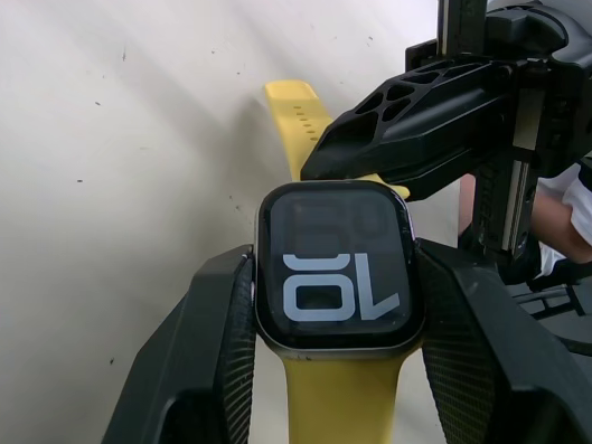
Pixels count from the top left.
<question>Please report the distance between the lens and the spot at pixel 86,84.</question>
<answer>around 5.8 inches</answer>
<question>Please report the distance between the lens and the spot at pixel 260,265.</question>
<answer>around 3.6 inches</answer>
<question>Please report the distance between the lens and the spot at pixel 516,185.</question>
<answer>around 6.2 inches</answer>
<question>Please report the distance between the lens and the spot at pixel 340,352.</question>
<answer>around 3.3 inches</answer>
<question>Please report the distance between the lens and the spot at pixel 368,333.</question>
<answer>around 3.3 inches</answer>
